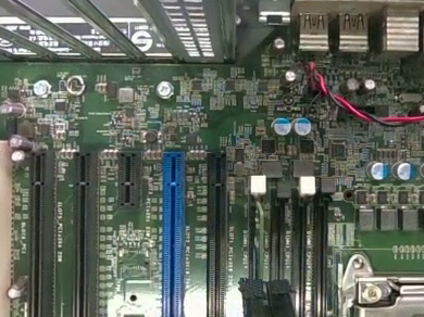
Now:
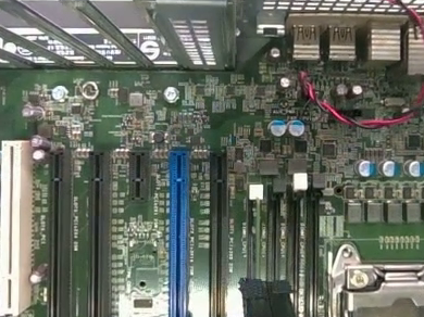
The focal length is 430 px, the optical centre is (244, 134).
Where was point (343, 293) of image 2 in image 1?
[353, 308]
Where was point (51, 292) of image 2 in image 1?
[32, 307]
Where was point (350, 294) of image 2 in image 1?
[362, 310]
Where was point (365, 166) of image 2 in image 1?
[378, 168]
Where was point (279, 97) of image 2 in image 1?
[284, 92]
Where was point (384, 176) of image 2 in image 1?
[398, 179]
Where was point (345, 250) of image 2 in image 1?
[356, 260]
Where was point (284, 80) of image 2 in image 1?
[289, 74]
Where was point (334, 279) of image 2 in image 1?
[344, 293]
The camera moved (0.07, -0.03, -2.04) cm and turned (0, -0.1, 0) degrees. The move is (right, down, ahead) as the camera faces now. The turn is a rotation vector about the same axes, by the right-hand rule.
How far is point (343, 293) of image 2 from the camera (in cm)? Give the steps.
Same point in image 1: (353, 308)
Lens distortion: small
Without the rotation = (353, 308) rotated by (0, 0.1, 0) degrees = (354, 308)
Shift in y = 308 - 293 = 15 px
Pixels from centre = 308 - 134 = 174 px
Depth = (focal length * move down - pixels from centre * move ahead) / shift = (430 * (-0.03) - 174 * (-2.04)) / 15 = (-12.9 - (-354.96)) / 15 = 342.06 / 15 = 22.8 cm
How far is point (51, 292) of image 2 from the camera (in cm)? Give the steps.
Same point in image 1: (32, 307)
Lens distortion: small
Without the rotation = (32, 307) rotated by (0, 0.1, 0) degrees = (33, 307)
Shift in x = 33 - 51 = -18 px
Pixels from centre = 33 - 244 = -211 px
Depth = (focal length * move right - pixels from centre * move ahead) / shift = (430 * 0.07 - (-211) * (-2.04)) / (-18) = (30.1 - 430.44) / (-18) = -400.34 / (-18) = 22.2 cm
